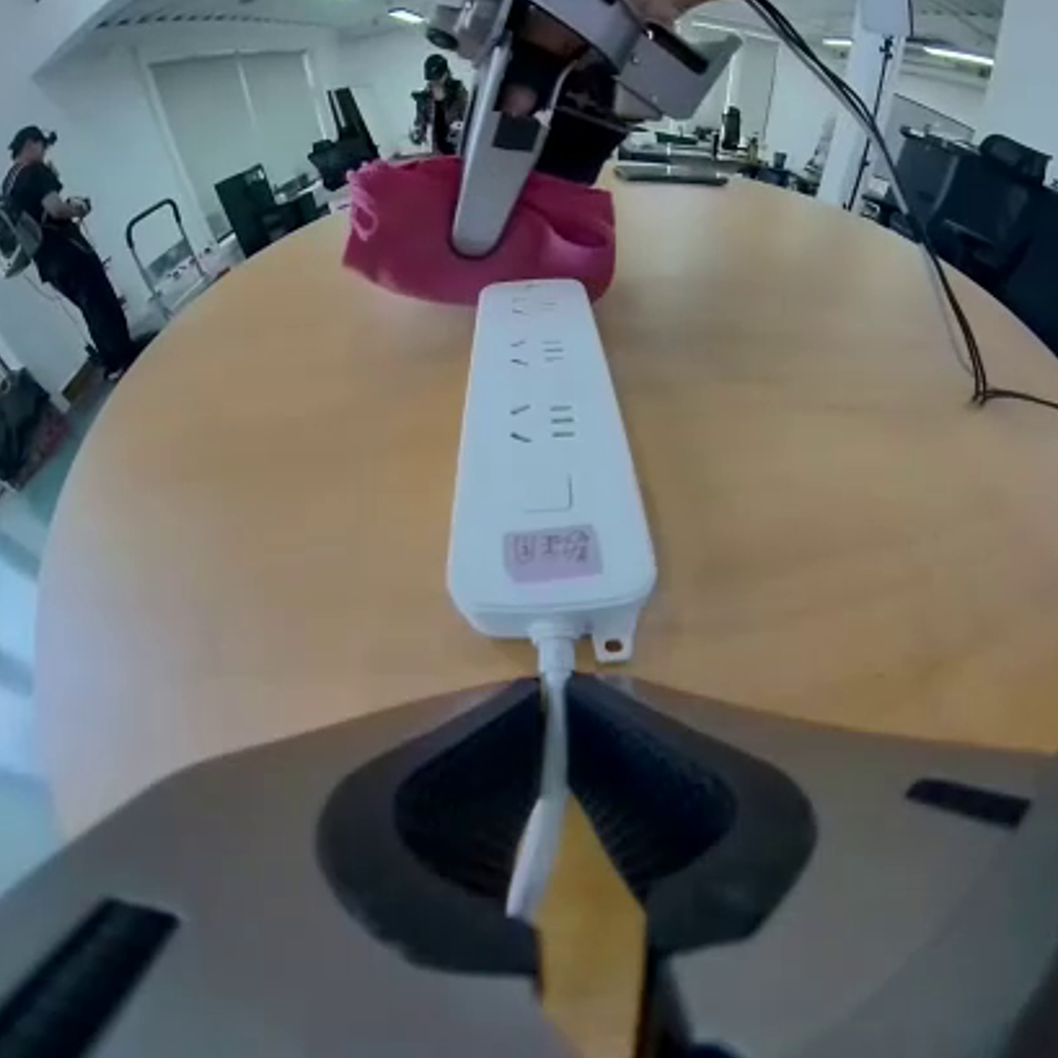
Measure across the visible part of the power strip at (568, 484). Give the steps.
Real size ≈ 6.0 cm
Edges: (457, 475), (640, 491)
Size in the image = √((640 - 457)² + (491 - 475)²) = 184 px
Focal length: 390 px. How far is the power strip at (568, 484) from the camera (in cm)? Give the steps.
Distance from the camera = focal length · real size / size in the image = 390 · 6.0 / 184 = 12.7 cm
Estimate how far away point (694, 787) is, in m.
0.06
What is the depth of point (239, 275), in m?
0.33
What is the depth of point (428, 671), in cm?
11.9
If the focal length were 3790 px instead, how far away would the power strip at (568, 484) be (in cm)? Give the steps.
Distance from the camera = focal length · real size / size in the image = 3790 · 6.0 / 184 = 123.6 cm
